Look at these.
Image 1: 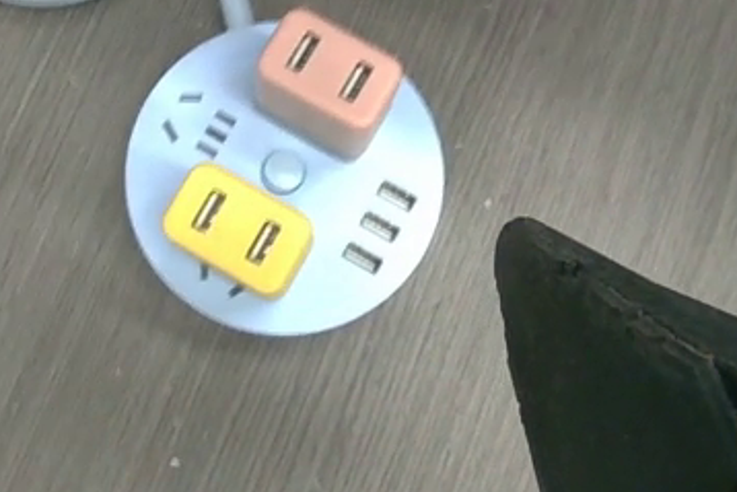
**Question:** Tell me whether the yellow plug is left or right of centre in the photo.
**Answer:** left

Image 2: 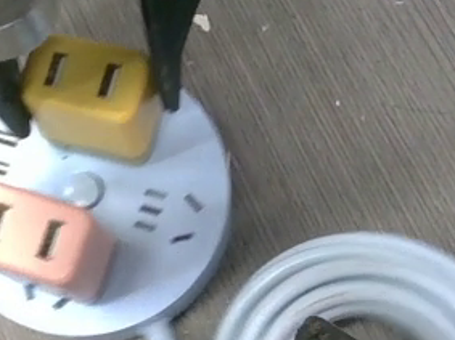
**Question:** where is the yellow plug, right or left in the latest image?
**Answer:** left

